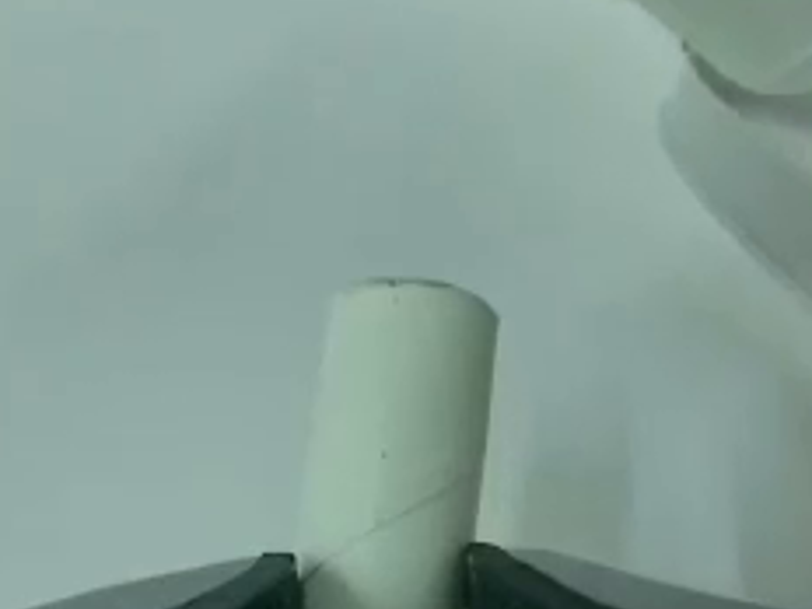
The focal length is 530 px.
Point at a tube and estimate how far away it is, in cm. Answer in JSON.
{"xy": [393, 442], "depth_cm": 10.5}
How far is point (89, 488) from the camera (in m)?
0.203
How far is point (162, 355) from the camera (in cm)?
25.1
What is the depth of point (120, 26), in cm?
41.4
